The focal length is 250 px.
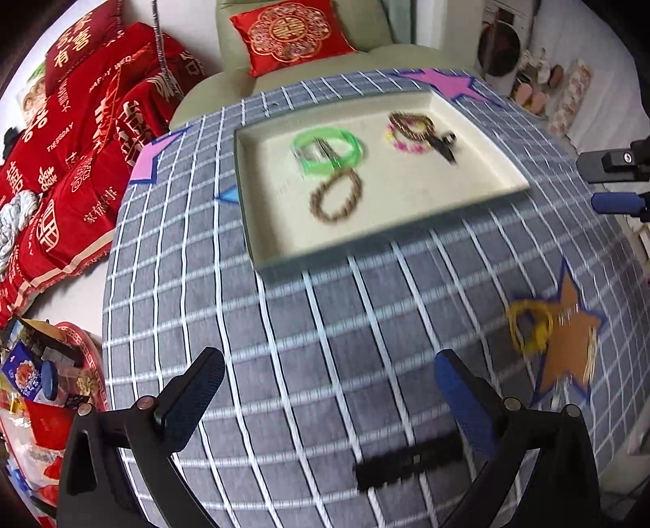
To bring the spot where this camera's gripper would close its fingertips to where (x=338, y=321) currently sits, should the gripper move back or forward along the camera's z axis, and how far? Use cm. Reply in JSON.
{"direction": "forward", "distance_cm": 5.4}

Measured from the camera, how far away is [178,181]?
0.915 feet

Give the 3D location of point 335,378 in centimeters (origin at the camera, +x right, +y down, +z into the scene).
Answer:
(0.6, 7.2, 16.8)

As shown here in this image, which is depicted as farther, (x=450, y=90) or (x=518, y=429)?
(x=450, y=90)

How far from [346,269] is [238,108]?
14.59 inches

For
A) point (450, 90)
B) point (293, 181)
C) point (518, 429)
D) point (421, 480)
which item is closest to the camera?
point (518, 429)

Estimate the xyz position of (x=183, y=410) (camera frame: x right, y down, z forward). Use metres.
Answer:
(-0.049, 0.045, 0.066)

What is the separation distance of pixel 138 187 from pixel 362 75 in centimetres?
44.4

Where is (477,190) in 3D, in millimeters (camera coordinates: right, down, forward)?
(160, -94, 222)

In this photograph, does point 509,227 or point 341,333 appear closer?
point 341,333

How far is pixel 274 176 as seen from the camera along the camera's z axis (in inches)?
9.86

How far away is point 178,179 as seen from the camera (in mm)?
280

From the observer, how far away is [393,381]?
16.3 centimetres

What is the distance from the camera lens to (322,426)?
15.5 cm

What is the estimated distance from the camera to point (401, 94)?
0.881 feet

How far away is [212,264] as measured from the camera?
217 millimetres

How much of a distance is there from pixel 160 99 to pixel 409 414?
3.228 ft

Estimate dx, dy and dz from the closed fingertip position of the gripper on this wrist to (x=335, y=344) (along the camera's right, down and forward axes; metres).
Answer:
(0.006, 0.014, 0.048)

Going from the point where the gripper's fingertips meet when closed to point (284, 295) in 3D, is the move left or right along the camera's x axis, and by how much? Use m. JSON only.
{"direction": "left", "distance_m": 0.035}

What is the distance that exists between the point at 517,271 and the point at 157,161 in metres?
0.52

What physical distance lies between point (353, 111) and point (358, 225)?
18.9 centimetres

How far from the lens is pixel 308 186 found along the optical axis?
9.37 inches

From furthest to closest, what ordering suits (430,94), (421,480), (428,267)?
1. (430,94)
2. (428,267)
3. (421,480)

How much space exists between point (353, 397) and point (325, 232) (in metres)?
0.14

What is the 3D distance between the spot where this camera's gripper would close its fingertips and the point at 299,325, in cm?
6.0

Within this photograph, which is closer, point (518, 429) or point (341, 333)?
point (518, 429)

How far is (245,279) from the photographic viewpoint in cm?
20.7
